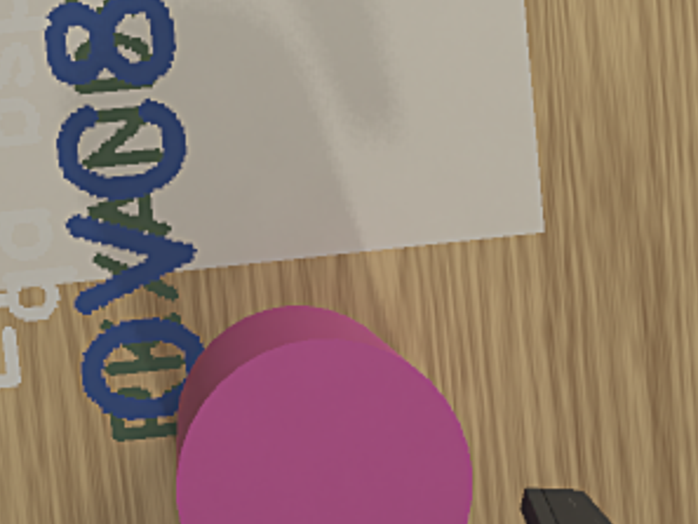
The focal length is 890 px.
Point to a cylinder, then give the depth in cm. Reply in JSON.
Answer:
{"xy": [318, 471], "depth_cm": 12.8}

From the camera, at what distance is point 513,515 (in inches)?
6.61

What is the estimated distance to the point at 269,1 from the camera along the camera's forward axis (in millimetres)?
150

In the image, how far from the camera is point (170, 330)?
6.01 inches

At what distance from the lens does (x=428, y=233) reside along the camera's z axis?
160 millimetres

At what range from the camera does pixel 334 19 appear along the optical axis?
153mm

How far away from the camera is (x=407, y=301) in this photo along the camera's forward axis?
0.16 metres

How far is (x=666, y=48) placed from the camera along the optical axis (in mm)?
164

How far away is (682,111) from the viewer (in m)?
0.17
